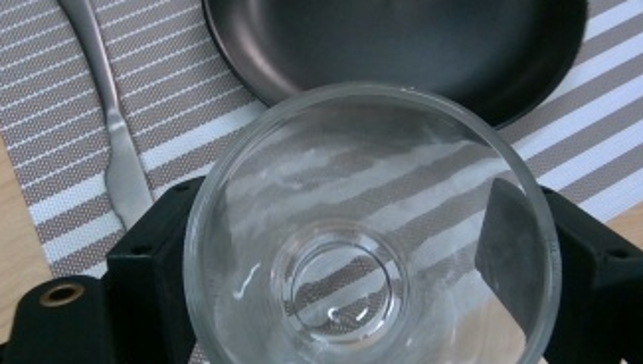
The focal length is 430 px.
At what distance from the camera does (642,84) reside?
248 mm

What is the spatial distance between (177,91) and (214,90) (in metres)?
0.021

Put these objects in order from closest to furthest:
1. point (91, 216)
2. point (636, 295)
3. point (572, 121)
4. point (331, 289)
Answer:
1. point (636, 295)
2. point (331, 289)
3. point (91, 216)
4. point (572, 121)

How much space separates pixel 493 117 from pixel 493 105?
1.1cm

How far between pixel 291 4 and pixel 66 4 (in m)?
0.136

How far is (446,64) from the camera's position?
0.242 m

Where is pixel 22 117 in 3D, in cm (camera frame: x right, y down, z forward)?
(-16.7, -3.6, 23.7)

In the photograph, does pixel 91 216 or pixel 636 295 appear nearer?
pixel 636 295

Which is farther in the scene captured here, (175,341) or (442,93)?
(442,93)

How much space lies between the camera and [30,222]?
0.719 ft

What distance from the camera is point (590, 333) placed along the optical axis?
0.243 ft

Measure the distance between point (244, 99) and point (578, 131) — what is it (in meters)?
0.186

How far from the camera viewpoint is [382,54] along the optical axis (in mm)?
244

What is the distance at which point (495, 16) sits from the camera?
25.0 cm

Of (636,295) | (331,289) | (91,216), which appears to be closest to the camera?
(636,295)

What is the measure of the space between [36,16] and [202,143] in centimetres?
13.5

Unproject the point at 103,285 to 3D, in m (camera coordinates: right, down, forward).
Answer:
(-0.036, 0.017, 0.070)

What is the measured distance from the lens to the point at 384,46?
9.69 inches

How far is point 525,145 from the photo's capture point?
236 mm

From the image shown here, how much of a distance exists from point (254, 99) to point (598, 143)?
0.628 ft

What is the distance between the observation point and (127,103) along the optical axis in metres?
0.240

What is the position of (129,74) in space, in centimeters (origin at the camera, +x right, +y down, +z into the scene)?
(-11.0, -6.2, 24.6)

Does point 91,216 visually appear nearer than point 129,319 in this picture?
No
